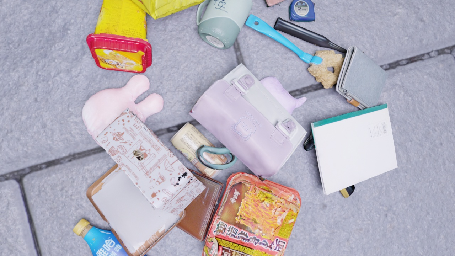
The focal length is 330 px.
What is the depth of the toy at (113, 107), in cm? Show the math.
Edges: (87, 130), (161, 96)
Actual span parallel to the image plane ≈ 16.5 cm
Span in the image = √((161 − 87)² + (130 − 96)²) = 81 px
Distance = focal length × actual span ÷ span in the image = 330 × 16.5 ÷ 81 = 67.2 cm
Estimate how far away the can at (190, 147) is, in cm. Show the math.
Edges: (177, 131), (220, 171)
Actual span parallel to the image plane ≈ 11.9 cm
Span in the image = √((220 − 177)² + (171 − 131)²) = 59 px
Distance = focal length × actual span ÷ span in the image = 330 × 11.9 ÷ 59 = 66.6 cm
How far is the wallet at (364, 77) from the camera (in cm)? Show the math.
Edges: (368, 57), (352, 104)
Actual span parallel to the image plane ≈ 10.8 cm
Span in the image = √((368 − 352)² + (104 − 57)²) = 50 px
Distance = focal length × actual span ÷ span in the image = 330 × 10.8 ÷ 50 = 71.3 cm
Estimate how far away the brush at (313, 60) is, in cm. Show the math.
Edges: (251, 14), (336, 82)
Actual span parallel to the image plane ≈ 23.5 cm
Span in the image = √((336 − 251)² + (82 − 14)²) = 109 px
Distance = focal length × actual span ÷ span in the image = 330 × 23.5 ÷ 109 = 71.1 cm
